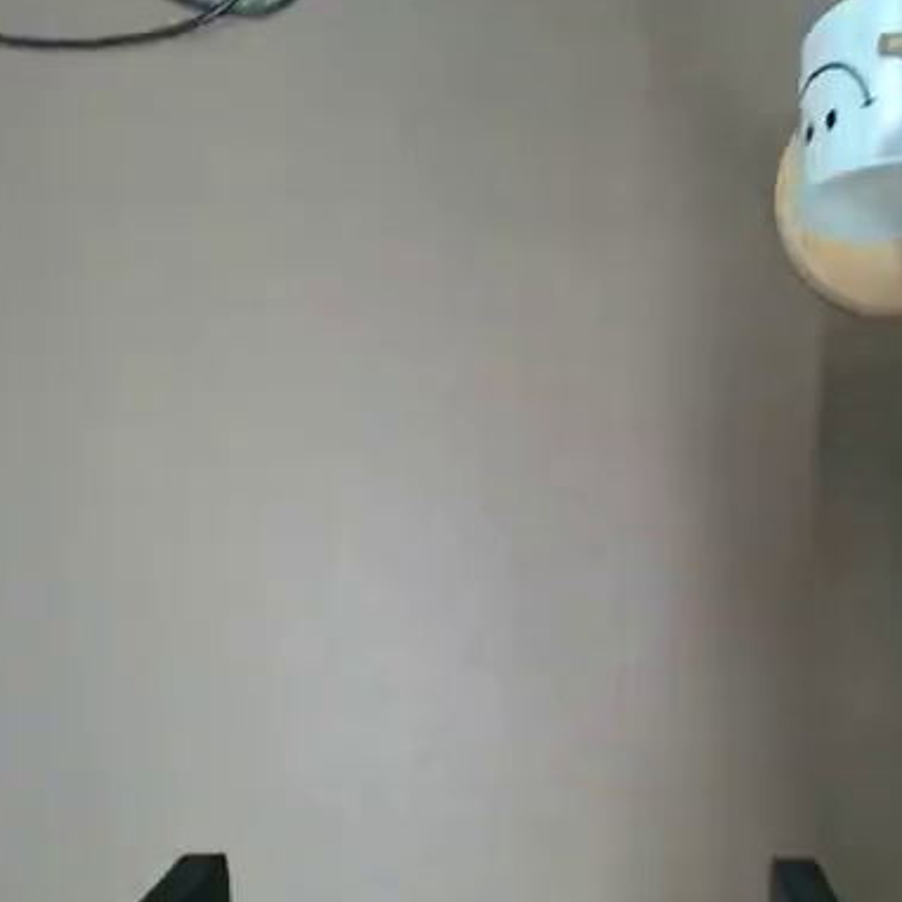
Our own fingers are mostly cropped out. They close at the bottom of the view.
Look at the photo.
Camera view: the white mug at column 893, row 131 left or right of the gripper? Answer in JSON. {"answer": "right"}
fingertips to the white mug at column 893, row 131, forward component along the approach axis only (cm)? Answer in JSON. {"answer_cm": 27}
